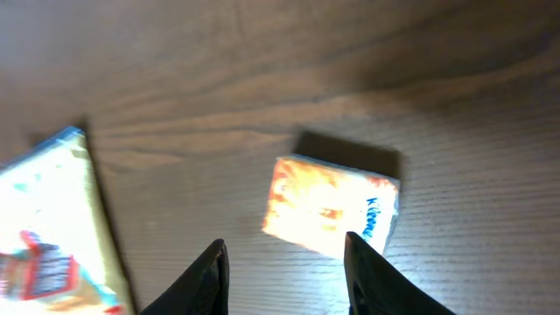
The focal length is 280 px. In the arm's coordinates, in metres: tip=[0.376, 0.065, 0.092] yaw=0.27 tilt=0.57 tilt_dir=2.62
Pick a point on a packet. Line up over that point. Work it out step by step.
Packet: pixel (331, 199)
Going straight down, the gripper lands at: (331, 212)
Gap right in the image ≈ -0.001 m
Gap up in the image ≈ 0.008 m
Image right, in the arm's axes = (cos(yaw), sin(yaw)) = (cos(0.27), sin(0.27)) = (0.964, 0.267)
Image up, in the arm's axes = (-sin(yaw), cos(yaw)) = (-0.267, 0.964)
Move = gap right × image right + gap up × image up = -0.001 × (0.964, 0.267) + 0.008 × (-0.267, 0.964) = (-0.003, 0.007) m
New position = tip + move = (0.376, 0.065) + (-0.003, 0.007) = (0.373, 0.072) m
Length of the move = √((-0.003)² + 0.007²) = 0.008 m
Lined up before the move (within 0.02 m)? 0.008 < 0.02, so yes
